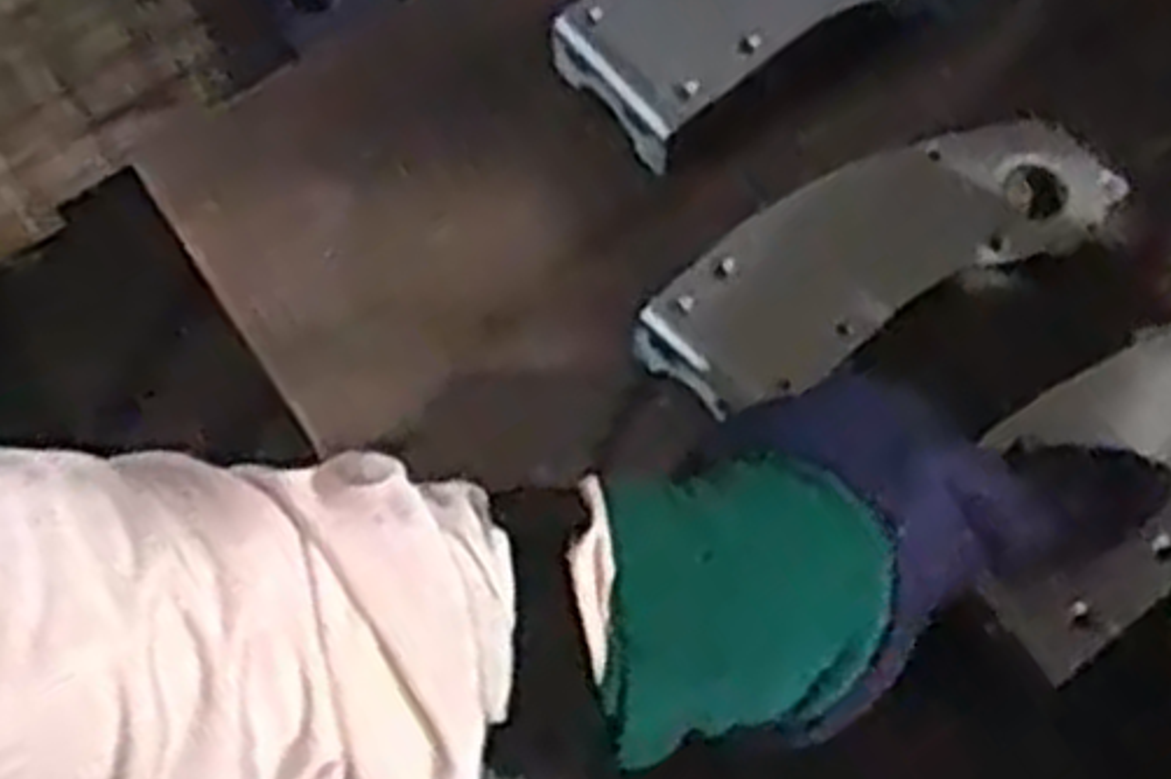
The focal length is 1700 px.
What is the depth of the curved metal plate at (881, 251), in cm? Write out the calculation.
Edges: (647, 371), (1080, 143)
True size ≈ 17.5 cm
Size in the image = sqrt((1080 - 647)^2 + (371 - 143)^2) = 489 px
Distance from the camera = focal length * true size / size in the image = 1700 * 17.5 / 489 = 60.8 cm
